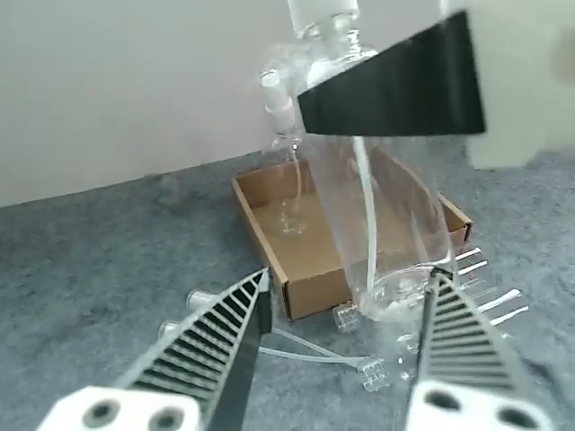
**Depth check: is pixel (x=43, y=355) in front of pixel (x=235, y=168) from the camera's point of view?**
yes

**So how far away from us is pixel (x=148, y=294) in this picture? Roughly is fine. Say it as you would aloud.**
thirty-three centimetres

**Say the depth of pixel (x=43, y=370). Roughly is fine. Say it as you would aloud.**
twenty-eight centimetres

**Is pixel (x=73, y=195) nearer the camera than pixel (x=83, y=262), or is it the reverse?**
pixel (x=83, y=262)

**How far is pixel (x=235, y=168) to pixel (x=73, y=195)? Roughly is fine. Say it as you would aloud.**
eighteen centimetres

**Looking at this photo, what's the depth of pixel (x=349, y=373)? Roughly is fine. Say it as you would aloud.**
twenty-six centimetres

